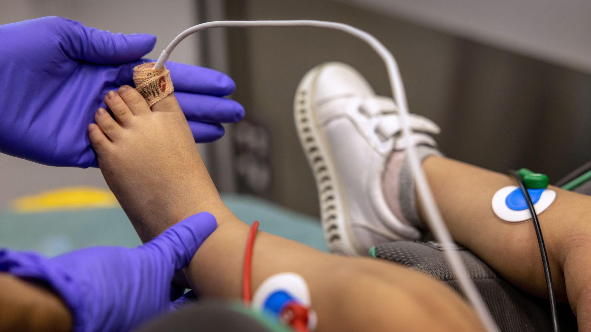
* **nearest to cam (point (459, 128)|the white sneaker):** white sneaker
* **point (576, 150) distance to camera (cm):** 42.2
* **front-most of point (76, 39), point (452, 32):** point (76, 39)
